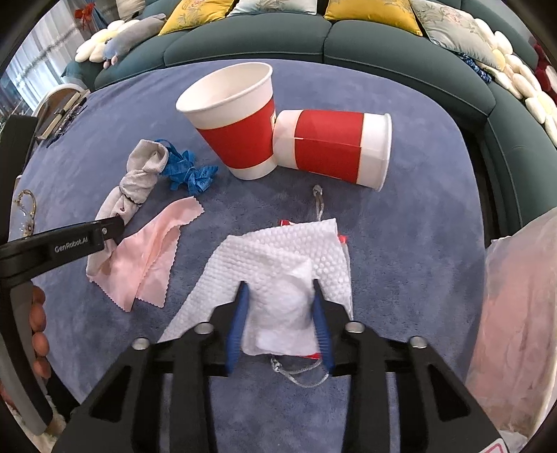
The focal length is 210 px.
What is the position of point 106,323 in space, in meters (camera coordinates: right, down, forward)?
(-0.169, 0.088, 0.147)

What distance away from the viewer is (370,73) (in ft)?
1.79

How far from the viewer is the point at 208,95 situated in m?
0.13

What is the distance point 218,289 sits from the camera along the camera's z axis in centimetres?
13.1

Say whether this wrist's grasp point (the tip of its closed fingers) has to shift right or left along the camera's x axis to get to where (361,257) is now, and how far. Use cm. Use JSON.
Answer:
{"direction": "right", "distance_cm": 6.1}

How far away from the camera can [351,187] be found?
180 millimetres

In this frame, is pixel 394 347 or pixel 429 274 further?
pixel 429 274

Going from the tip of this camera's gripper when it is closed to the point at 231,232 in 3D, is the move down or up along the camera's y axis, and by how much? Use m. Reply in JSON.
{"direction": "up", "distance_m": 0.038}

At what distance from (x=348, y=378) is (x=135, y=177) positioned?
0.788ft

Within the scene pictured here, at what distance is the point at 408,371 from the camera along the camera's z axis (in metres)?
0.06

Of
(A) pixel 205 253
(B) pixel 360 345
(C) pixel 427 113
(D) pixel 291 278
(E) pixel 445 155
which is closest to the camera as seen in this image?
(B) pixel 360 345

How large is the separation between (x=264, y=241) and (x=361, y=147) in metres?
0.09

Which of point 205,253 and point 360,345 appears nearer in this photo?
point 360,345

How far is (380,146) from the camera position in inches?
4.85

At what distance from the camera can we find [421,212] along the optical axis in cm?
16.7

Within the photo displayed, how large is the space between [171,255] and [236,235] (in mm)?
61

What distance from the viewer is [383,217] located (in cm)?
16.8

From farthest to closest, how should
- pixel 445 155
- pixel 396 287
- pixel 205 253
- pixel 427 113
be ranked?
pixel 427 113, pixel 445 155, pixel 205 253, pixel 396 287

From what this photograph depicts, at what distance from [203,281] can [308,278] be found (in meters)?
0.07

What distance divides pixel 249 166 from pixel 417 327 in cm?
18.8

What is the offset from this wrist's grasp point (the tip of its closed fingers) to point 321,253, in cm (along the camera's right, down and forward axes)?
(2.3, -2.6, -0.9)

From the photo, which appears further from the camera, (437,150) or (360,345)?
(437,150)

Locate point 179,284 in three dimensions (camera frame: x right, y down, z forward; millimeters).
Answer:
(-81, 41, 158)

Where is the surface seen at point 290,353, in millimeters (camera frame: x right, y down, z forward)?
(6, 68, 110)

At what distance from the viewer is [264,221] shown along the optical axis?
6.82 inches

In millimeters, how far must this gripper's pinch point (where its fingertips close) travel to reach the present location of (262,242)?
34
